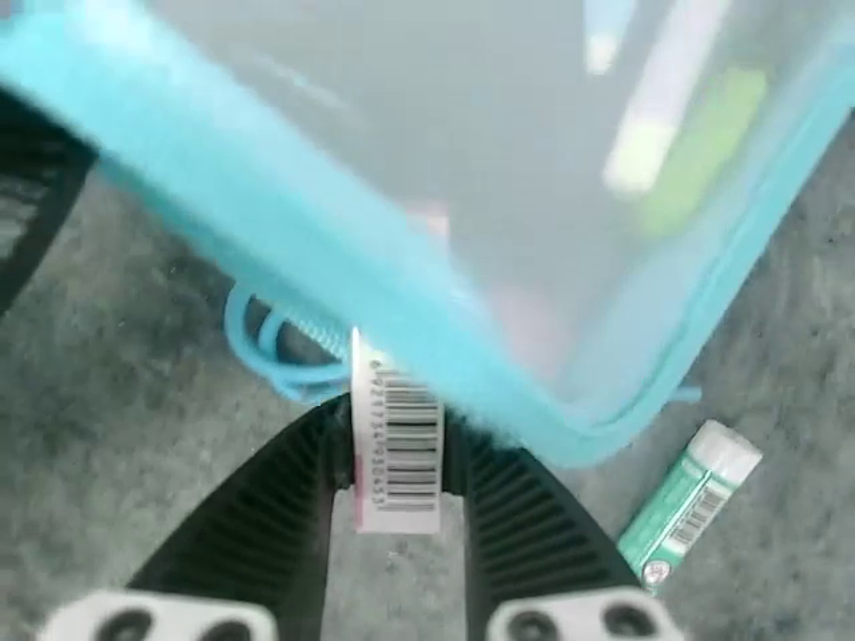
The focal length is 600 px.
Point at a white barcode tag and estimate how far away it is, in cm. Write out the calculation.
Pixel: (397, 466)
Edges: (353, 432), (444, 432)
Apparent size = 444 - 353 = 91 px
Real size ≈ 1.8 cm
Distance from the camera = focal length · real size / apparent size = 600 · 1.8 / 91 = 11.9 cm
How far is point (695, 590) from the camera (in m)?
0.23
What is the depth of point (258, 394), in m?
0.20
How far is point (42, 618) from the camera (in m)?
0.22
